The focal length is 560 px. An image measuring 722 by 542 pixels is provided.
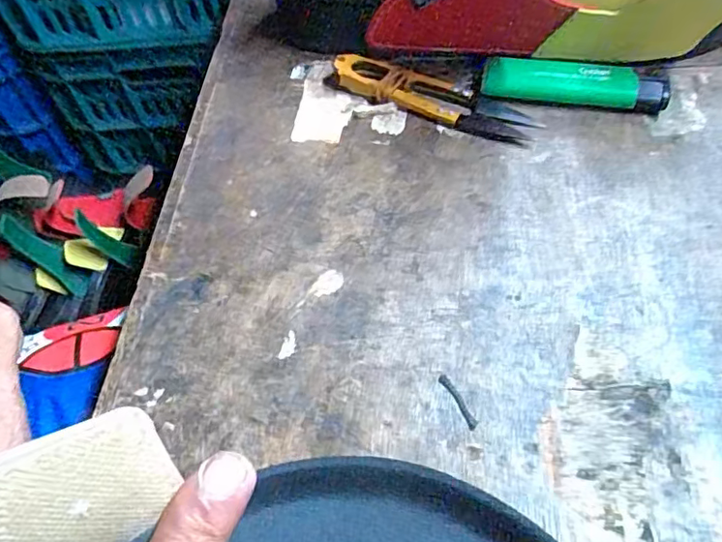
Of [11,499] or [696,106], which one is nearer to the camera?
[11,499]

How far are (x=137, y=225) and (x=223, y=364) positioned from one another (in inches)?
23.95

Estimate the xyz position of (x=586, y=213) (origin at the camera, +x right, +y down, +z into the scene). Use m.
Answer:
(0.090, -0.023, 0.222)

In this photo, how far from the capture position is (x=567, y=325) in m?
0.195

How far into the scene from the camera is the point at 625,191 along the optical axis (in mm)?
227

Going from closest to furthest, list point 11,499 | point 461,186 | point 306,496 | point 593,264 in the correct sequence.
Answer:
point 11,499
point 306,496
point 593,264
point 461,186

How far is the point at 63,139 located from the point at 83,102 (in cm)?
8.6

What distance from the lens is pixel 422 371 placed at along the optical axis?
0.189 meters

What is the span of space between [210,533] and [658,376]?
5.67 inches

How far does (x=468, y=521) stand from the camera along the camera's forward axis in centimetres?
14.4

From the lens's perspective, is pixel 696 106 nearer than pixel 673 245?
No

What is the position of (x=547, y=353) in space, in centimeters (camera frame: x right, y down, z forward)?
(6.3, 2.8, 18.9)

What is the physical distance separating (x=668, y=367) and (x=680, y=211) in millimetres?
71

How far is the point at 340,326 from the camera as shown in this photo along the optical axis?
0.201 metres

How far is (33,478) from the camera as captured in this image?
4.70 inches

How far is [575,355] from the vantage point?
18.8 cm

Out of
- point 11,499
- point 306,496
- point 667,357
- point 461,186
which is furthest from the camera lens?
point 461,186

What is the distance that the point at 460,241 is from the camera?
0.719 feet

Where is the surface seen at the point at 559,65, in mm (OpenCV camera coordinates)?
(91, -94, 256)

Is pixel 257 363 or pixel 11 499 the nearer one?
pixel 11 499

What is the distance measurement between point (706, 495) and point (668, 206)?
11.0 centimetres

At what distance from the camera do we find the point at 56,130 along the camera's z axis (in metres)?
0.791

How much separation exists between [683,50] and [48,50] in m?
0.703
